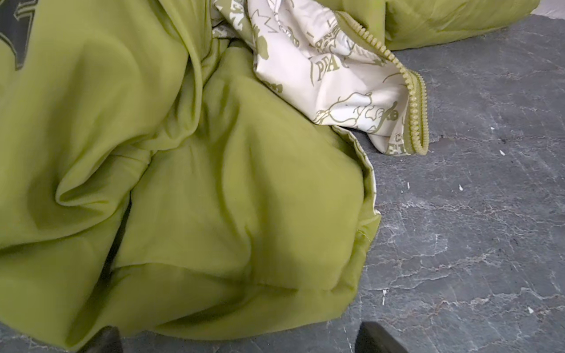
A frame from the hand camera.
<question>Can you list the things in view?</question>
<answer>Green garment, zipper, patterned lining, grey surface, dark gripper tips</answer>
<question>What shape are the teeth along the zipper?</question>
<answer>They look like small, chunky bumps set in a row.</answer>
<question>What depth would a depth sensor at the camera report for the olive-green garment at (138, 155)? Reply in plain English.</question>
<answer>The distance between the camera and the olive-green garment at (138, 155) comes out to 16.1 cm.</answer>
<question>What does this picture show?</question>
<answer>A crumpled olive-green garment with a white printed lining and a zipper lies on a grey, stone-look surface, with dark gripper tips at the bottom edge.</answer>
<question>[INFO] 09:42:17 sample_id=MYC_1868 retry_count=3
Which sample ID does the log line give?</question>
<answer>The sample ID in the log line is MYC_1868.</answer>
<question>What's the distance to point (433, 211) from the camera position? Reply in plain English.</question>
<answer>Relative to the camera, point (433, 211) sits at a depth of 22.5 cm.</answer>
